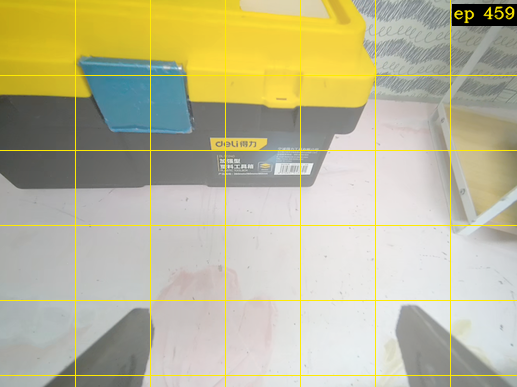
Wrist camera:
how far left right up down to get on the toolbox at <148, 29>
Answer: Left 0.082 m, up 0.091 m.
